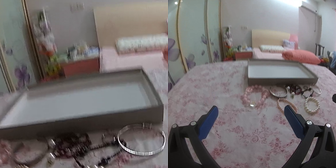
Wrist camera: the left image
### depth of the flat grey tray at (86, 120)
0.274 m

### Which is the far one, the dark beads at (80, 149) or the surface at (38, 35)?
the surface at (38, 35)

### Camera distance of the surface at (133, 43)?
1.940 m

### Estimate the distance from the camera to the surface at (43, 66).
2.434 m

